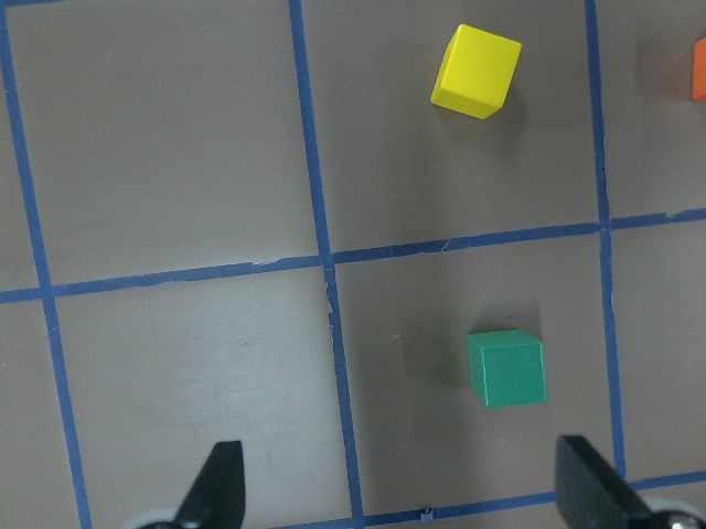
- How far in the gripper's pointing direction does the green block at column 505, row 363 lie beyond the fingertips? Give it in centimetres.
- 23.4 centimetres.
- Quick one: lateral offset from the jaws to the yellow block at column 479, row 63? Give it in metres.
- Right 0.077 metres.
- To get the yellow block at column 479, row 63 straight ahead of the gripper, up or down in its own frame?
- Up.
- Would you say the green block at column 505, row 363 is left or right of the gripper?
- Right.
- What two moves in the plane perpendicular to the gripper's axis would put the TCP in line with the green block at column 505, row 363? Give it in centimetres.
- Right 10.2 centimetres, down 4.4 centimetres.
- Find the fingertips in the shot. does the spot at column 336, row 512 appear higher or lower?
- Lower.
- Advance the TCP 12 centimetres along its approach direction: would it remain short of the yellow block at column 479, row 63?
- Yes.
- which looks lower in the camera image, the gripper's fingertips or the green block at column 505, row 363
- The gripper's fingertips.
